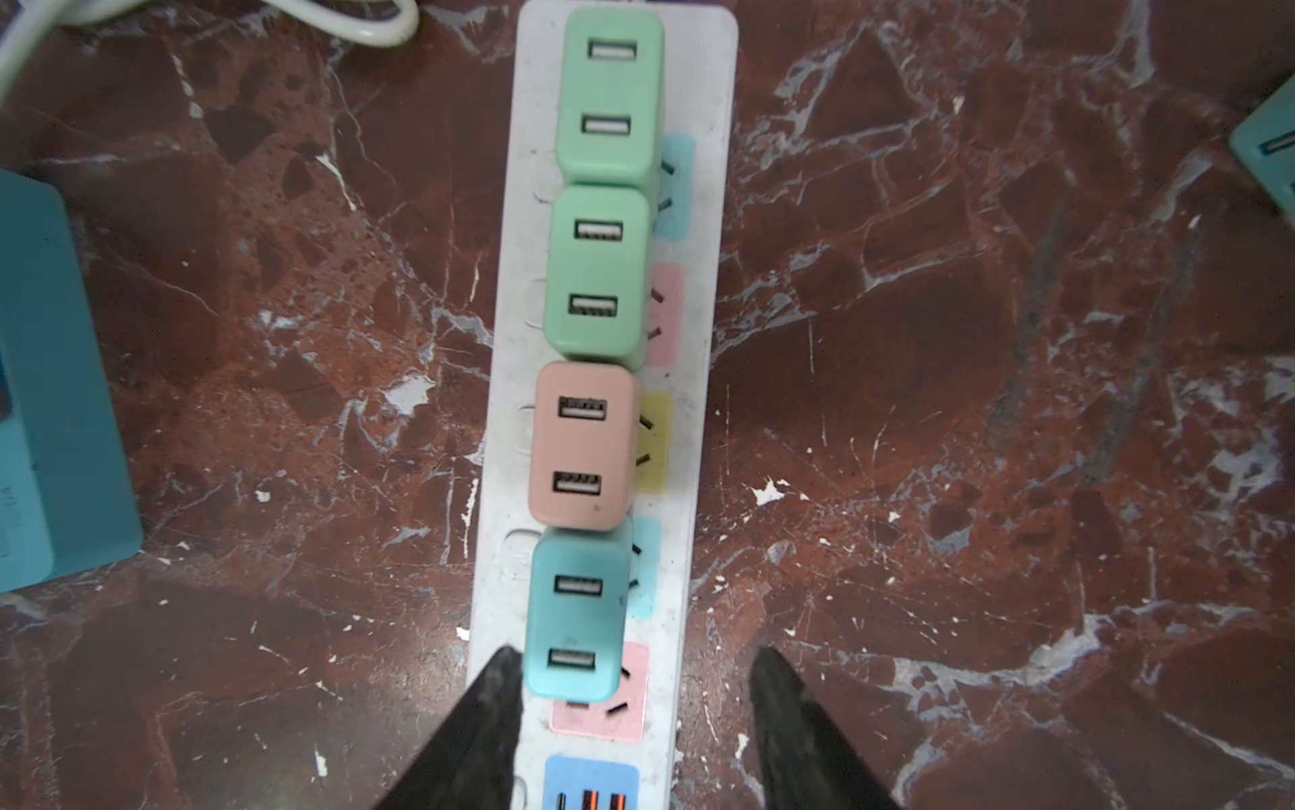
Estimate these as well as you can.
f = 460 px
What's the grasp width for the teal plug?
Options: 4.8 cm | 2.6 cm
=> 2.6 cm
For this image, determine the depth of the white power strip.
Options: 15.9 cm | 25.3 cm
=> 15.9 cm
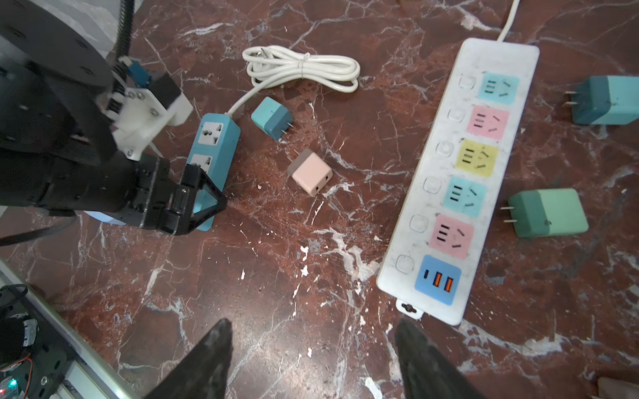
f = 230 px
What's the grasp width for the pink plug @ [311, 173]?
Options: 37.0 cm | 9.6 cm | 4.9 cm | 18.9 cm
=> 4.9 cm
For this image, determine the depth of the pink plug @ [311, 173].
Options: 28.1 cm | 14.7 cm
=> 28.1 cm
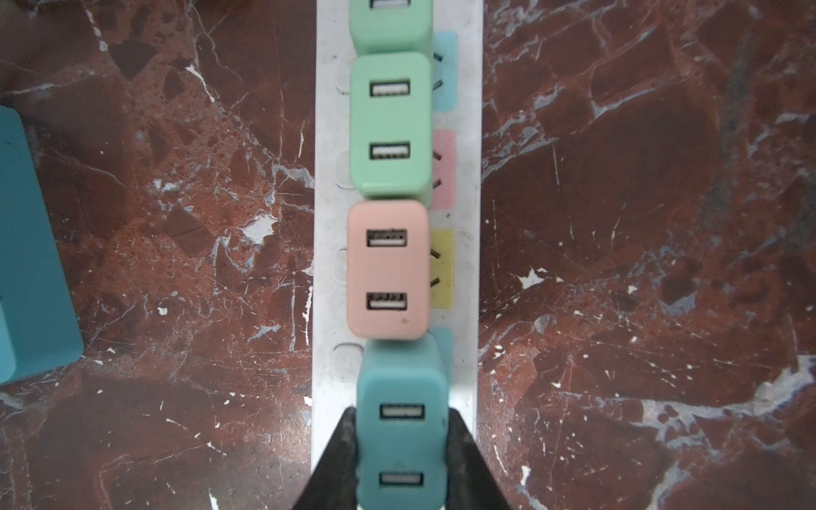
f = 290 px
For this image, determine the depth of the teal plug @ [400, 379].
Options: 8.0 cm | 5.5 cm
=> 8.0 cm
